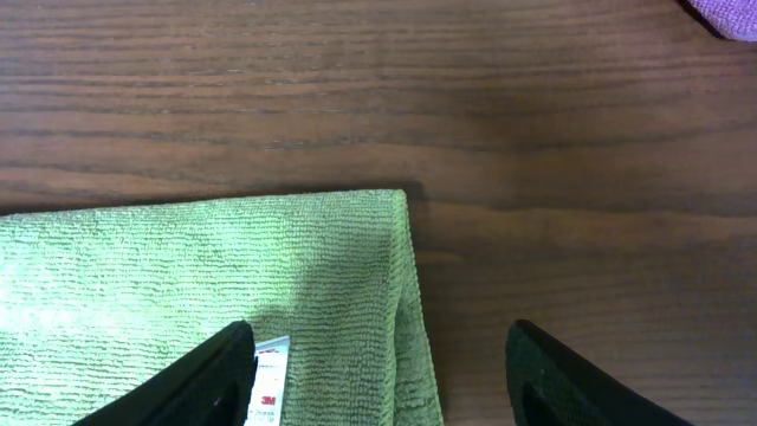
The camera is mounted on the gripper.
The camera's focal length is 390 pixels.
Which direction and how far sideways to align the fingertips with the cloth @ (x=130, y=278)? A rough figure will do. Left: 0.08 metres.
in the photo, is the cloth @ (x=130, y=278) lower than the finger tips No.
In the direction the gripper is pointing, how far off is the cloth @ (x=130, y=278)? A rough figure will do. Roughly 0.04 metres.
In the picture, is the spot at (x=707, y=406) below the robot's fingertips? Yes.
